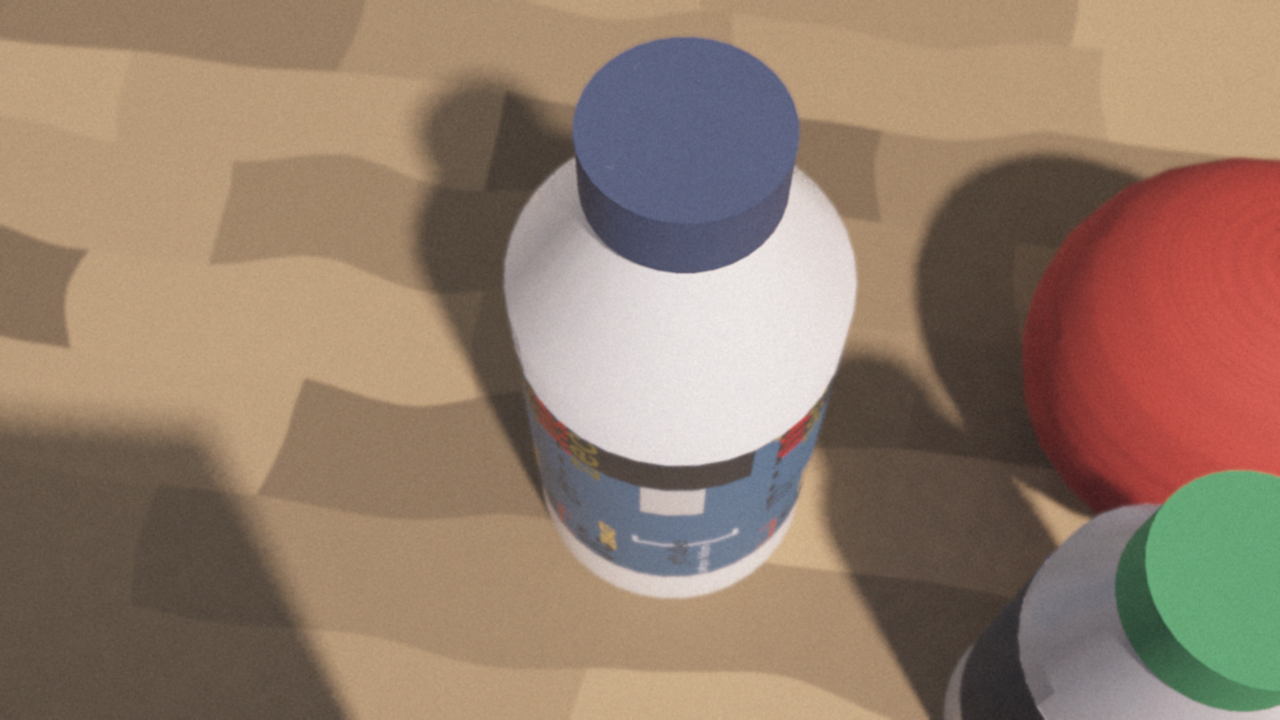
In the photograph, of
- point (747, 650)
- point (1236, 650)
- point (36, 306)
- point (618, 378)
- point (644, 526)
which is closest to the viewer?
point (1236, 650)

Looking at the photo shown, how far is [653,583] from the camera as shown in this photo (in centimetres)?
27.2

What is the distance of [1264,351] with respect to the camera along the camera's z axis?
0.226 meters

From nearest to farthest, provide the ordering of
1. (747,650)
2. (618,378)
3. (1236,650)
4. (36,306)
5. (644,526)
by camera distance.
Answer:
(1236,650) < (618,378) < (644,526) < (747,650) < (36,306)

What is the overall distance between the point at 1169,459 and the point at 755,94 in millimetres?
109

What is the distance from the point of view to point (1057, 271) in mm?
259

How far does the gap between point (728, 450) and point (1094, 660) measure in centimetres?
6.1

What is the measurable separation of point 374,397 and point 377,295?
0.026 m

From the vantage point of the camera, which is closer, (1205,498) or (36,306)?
(1205,498)

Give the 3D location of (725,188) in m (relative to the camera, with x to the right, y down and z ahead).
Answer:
(0.011, -0.022, 0.173)

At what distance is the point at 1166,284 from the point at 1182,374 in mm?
16

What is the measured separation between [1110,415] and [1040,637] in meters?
0.054

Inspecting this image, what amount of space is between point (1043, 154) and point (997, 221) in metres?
0.023

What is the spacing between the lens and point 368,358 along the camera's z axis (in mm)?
304

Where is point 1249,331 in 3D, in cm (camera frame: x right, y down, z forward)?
(10.3, -0.5, 22.7)

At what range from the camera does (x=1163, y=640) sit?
17.7cm

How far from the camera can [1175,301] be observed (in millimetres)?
233

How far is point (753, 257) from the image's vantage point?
18.7cm

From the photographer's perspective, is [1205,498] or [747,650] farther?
[747,650]

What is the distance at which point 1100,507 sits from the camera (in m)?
0.258

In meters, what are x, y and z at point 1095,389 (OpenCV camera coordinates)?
(0.082, 0.005, 0.242)

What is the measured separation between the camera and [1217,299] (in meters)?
0.230
